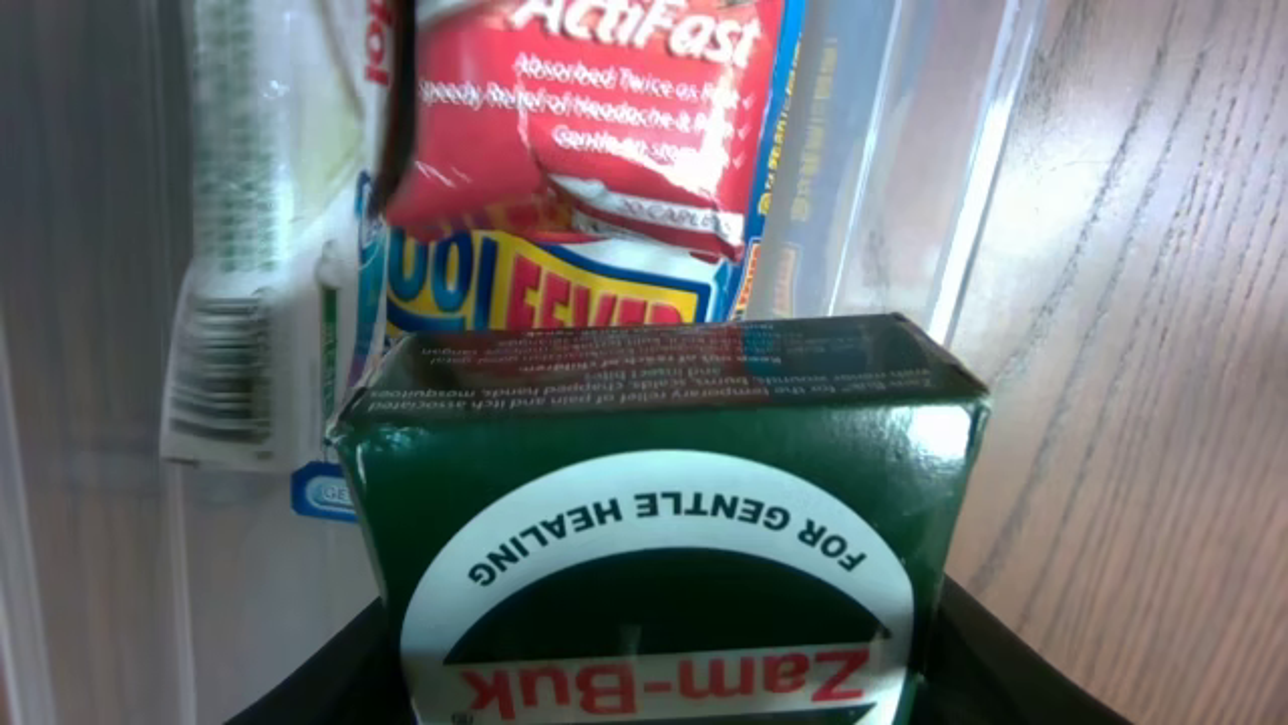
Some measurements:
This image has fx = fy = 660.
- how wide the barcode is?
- About 1.4 cm.
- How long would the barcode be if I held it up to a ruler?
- About 2.4 cm.
